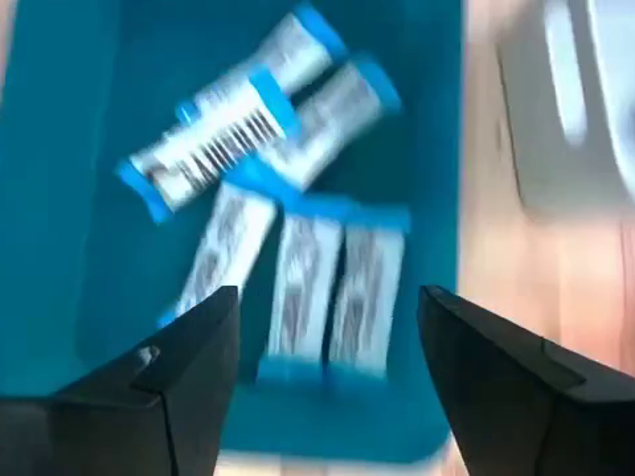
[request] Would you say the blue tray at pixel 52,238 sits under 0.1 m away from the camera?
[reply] No.
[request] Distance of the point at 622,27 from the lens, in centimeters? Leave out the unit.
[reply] 24.4
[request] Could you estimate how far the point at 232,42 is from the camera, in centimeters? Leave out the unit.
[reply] 23.6
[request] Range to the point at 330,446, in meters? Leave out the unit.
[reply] 0.163
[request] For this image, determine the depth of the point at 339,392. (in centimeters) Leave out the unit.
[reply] 20.6
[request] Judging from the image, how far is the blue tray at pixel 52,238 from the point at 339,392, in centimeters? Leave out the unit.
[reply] 15.5
